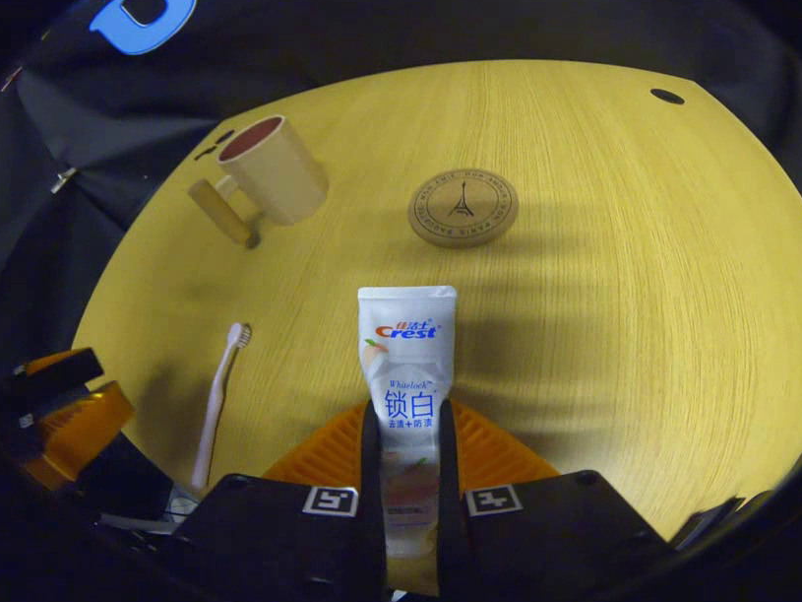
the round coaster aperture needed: 0.097 m
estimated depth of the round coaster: 0.266 m
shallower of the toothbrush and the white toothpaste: the white toothpaste
